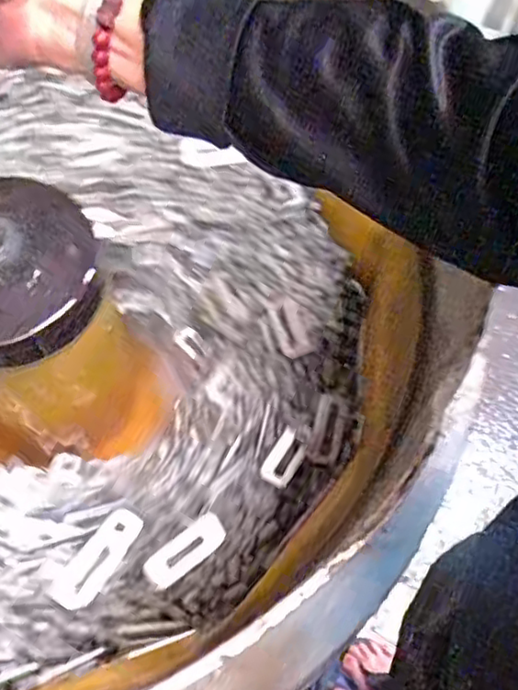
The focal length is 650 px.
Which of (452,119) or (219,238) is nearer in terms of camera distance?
(452,119)

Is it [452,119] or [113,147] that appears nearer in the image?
[452,119]

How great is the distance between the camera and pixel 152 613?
19.33 inches

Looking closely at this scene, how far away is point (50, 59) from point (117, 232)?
34.3cm

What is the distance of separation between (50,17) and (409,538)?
0.369 m

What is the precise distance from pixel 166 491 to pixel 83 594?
0.405ft

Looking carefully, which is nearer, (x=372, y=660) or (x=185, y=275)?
(x=185, y=275)

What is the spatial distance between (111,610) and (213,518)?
104 millimetres

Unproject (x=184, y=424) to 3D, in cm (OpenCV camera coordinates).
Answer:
(-7.8, 8.2, 66.7)

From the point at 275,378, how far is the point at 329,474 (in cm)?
10.7

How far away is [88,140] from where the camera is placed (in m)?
0.717

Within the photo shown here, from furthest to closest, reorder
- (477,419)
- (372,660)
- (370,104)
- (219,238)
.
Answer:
1. (477,419)
2. (372,660)
3. (219,238)
4. (370,104)

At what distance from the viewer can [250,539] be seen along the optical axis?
522 mm

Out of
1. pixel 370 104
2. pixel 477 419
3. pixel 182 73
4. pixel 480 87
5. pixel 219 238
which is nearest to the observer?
pixel 480 87

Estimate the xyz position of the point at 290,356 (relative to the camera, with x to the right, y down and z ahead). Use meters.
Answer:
(0.030, 0.012, 0.623)

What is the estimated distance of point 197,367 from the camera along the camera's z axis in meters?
0.709

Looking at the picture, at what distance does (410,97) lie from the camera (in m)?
0.301

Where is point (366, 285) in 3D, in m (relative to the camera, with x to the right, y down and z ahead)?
(0.103, -0.057, 0.623)

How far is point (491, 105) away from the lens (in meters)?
0.281

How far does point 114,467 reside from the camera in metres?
0.649

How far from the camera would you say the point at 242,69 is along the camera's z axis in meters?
0.335

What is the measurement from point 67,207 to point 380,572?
14.39 inches

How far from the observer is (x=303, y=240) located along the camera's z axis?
65.4 centimetres
